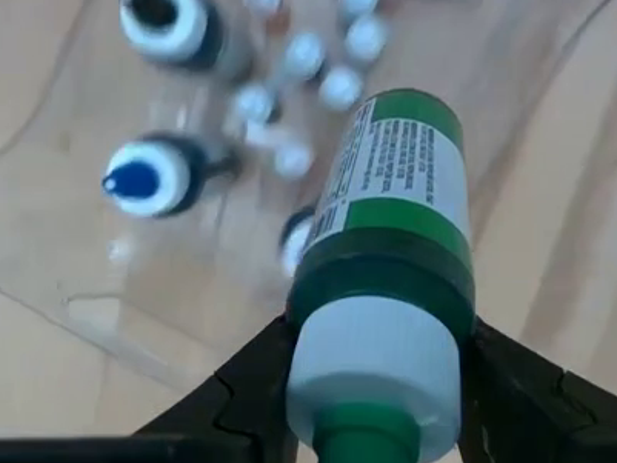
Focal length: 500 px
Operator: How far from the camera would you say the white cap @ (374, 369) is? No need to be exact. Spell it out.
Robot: Seven centimetres
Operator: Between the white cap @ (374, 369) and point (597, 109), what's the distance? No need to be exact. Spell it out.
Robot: Twenty-six centimetres
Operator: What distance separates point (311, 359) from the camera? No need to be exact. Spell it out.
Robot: Eight centimetres
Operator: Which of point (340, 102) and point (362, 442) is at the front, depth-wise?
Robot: Point (362, 442)
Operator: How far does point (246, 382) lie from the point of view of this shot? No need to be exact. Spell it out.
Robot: Seven centimetres
